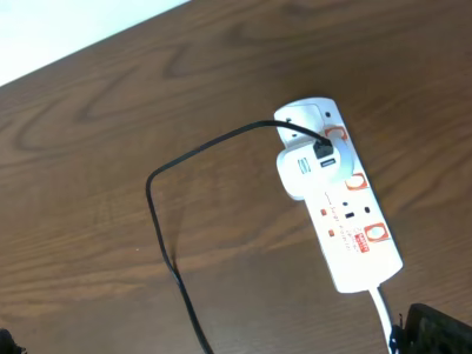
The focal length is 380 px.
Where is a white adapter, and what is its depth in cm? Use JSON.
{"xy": [324, 178], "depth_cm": 36.0}
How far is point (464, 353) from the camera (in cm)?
7.2
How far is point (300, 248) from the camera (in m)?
0.407
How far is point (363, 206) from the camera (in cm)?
37.3
